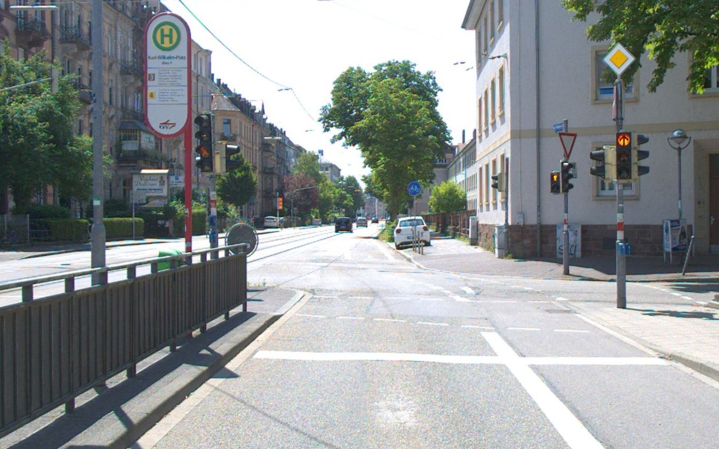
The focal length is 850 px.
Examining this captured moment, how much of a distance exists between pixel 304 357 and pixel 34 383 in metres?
4.35

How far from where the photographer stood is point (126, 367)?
738 centimetres

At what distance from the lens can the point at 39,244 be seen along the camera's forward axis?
4241cm

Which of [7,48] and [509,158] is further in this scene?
[7,48]

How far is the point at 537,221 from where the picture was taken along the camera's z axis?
2837cm

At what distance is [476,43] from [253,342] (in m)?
31.7

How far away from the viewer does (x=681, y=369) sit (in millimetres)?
8957

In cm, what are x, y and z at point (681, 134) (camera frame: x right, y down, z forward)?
(919, -245, 2401)

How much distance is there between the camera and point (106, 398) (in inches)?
267

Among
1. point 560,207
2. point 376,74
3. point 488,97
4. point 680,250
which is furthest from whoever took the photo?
point 376,74

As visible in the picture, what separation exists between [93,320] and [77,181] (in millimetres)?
37961

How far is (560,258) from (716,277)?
704 cm

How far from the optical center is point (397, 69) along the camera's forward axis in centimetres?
6836

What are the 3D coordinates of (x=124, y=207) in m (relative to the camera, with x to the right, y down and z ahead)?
(-17.79, -1.24, 65.83)

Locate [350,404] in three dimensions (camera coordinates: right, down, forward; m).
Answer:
(-0.08, 1.43, 7.16)

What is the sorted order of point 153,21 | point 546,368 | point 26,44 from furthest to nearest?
1. point 26,44
2. point 153,21
3. point 546,368

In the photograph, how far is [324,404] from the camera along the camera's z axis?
7.19m

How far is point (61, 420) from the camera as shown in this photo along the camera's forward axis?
5.95 meters

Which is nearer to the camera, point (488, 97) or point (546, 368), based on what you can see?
point (546, 368)

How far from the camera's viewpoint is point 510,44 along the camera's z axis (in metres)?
28.6

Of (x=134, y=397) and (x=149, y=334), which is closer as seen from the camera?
(x=134, y=397)

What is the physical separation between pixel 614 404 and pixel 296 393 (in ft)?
9.15

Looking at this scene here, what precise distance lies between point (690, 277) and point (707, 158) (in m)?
6.84
